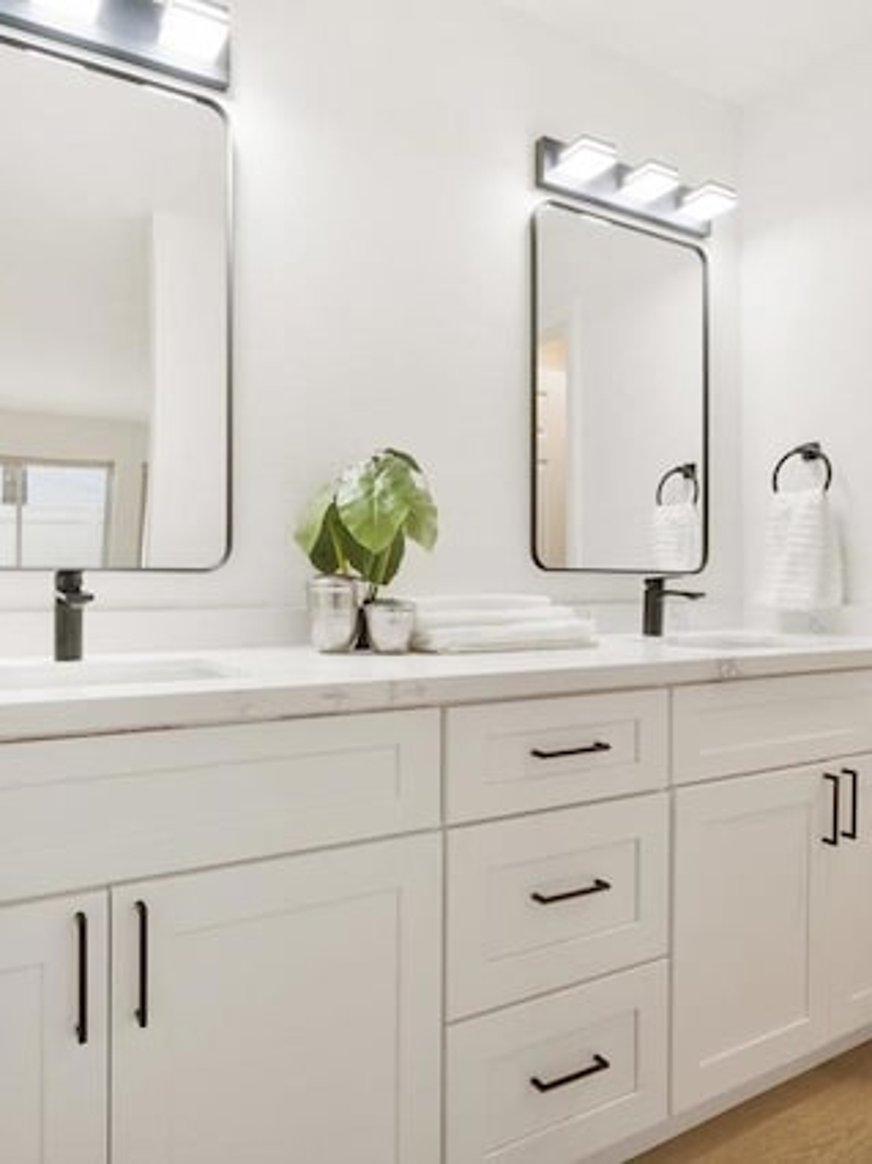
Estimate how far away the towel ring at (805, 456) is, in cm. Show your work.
Edge pixels: (771, 470), (834, 470)
Physical span: about 16.4 cm
Apparent span = 834 - 771 = 63 px
Focal length: about 870 px
Depth = focal length * physical span / apparent span = 870 * 16.4 / 63 = 226.5 cm
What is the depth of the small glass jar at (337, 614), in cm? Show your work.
Edge pixels: (334, 576), (334, 653)
Physical span: about 14.5 cm
Apparent span = 653 - 576 = 77 px
Depth = focal length * physical span / apparent span = 870 * 14.5 / 77 = 163.8 cm
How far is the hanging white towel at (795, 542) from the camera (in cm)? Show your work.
Edge pixels: (800, 489), (800, 611)
Physical span: about 30.2 cm
Apparent span = 611 - 489 = 122 px
Depth = focal length * physical span / apparent span = 870 * 30.2 / 122 = 215.4 cm
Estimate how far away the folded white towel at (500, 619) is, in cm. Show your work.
Edge pixels: (417, 620), (576, 613)
Physical span: about 30.8 cm
Apparent span = sqrt((576 - 417)^2 + (620 - 613)^2) = 159 px
Depth = focal length * physical span / apparent span = 870 * 30.8 / 159 = 168.5 cm
